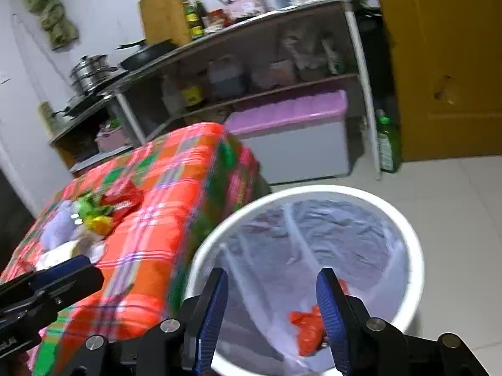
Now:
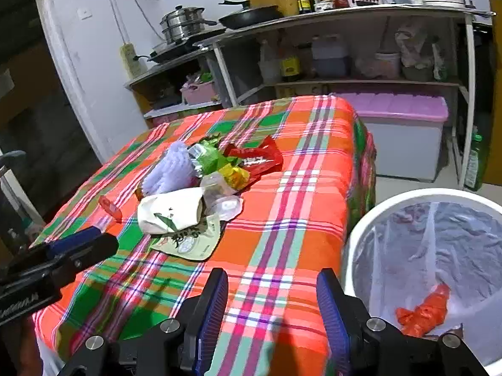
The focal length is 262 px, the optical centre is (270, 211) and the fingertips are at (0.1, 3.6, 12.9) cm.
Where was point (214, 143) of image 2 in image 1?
[87, 198]
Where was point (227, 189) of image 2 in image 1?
[96, 236]
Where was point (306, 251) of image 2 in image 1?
[139, 279]
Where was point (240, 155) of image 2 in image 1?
[110, 202]
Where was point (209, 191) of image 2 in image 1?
[85, 240]
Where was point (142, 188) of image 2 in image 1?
[43, 246]
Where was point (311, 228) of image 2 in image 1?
[146, 257]
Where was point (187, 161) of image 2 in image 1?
[68, 218]
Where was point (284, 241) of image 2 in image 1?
[126, 273]
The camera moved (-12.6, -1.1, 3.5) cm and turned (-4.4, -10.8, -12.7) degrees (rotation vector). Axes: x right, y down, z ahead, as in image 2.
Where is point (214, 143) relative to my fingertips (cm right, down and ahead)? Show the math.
In image 1: (87, 198)
Lens distortion: too large to triangulate
Depth ≈ 33.4 cm
Right of the camera ≈ -7.5 cm
Down from the camera ≈ -9.0 cm
From the fingertips = (right, down, depth) − fingertips = (-7.5, -9.0, 33.4) − (0.1, 3.6, 12.9) = (-7.6, -12.6, 20.5) cm
Would the fingertips close on that exact spot? no
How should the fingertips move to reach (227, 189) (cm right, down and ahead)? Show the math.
In image 1: (96, 236)
Lens distortion: too large to triangulate
Depth ≈ 29.1 cm
Right of the camera = (x − centre x) × depth ÷ focal length = (227 − 270) × 29.1 ÷ 262 = -4.8 cm
Down from the camera = (y − centre y) × depth ÷ focal length = (189 − 211) × 29.1 ÷ 262 = -2.4 cm
From the fingertips = (right, down, depth) − fingertips = (-4.8, -2.4, 29.1) − (0.1, 3.6, 12.9) = (-4.9, -6.0, 16.2) cm
Would the fingertips close on that exact spot? no
